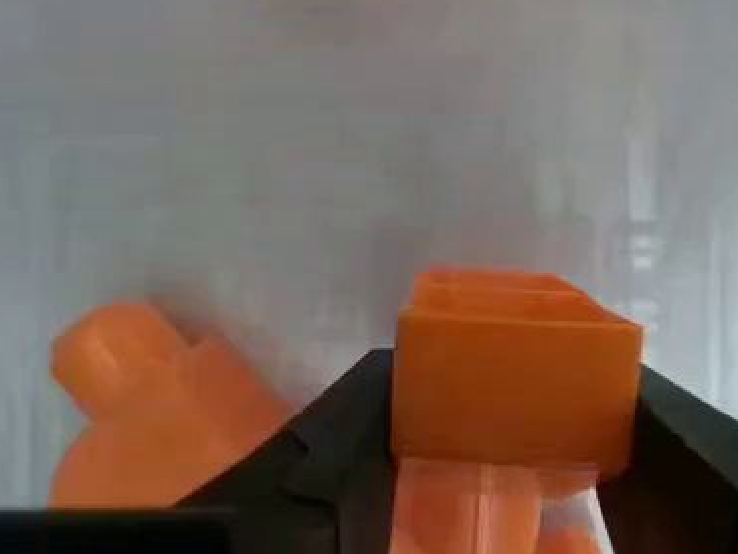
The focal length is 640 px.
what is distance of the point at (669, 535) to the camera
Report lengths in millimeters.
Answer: 70
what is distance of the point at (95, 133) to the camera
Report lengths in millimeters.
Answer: 172
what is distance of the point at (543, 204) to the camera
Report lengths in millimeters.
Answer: 158
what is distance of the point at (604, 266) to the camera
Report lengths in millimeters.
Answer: 158
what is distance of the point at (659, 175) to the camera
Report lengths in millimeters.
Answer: 153
